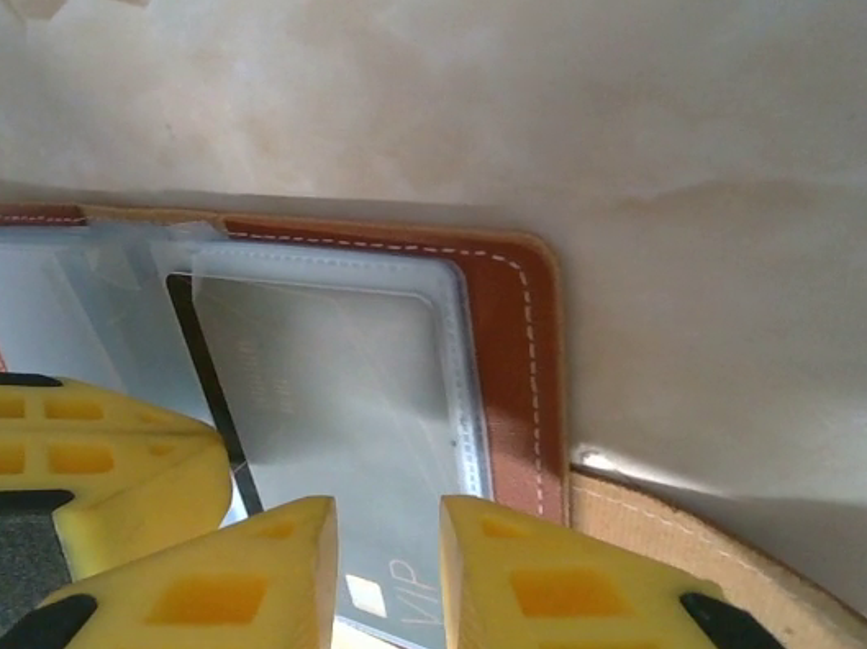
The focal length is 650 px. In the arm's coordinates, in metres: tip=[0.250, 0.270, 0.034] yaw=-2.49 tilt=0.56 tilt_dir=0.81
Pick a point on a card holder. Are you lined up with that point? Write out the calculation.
Card holder: at (508, 358)
Going straight down, the gripper lands at: (445, 449)
Error right in the image ≈ 0.008 m
Error up in the image ≈ 0.020 m
Image right, in the arm's axes = (cos(yaw), sin(yaw)) = (cos(-2.49), sin(-2.49)) = (-0.795, -0.606)
Image up, in the arm's axes = (-sin(yaw), cos(yaw)) = (0.606, -0.795)
Move = error right · image right + error up · image up = 0.008 · (-0.795, -0.606) + 0.020 · (0.606, -0.795) = (0.006, -0.021) m
Target = tip + move = (0.250, 0.270) + (0.006, -0.021) = (0.256, 0.249) m
Distance to move = √(0.006² + (-0.021)²) = 0.022 m
Lined up (within 0.02 m)? 0.022 ≥ 0.02, so no
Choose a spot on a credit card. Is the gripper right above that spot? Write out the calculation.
Credit card: at (402, 603)
Going straight down, the gripper lands at: (445, 449)
Error right in the image ≈ -0.007 m
Error up in the image ≈ -0.047 m
Image right, in the arm's axes = (cos(yaw), sin(yaw)) = (cos(-2.49), sin(-2.49)) = (-0.795, -0.606)
Image up, in the arm's axes = (-sin(yaw), cos(yaw)) = (0.606, -0.795)
Move = error right · image right + error up · image up = -0.007 · (-0.795, -0.606) + (-0.047) · (0.606, -0.795) = (-0.023, 0.042) m
Target = tip + move = (0.250, 0.270) + (-0.023, 0.042) = (0.227, 0.312) m
Distance to move = √((-0.023)² + 0.042²) = 0.048 m
Lined up (within 0.02 m)? 0.048 ≥ 0.02, so no
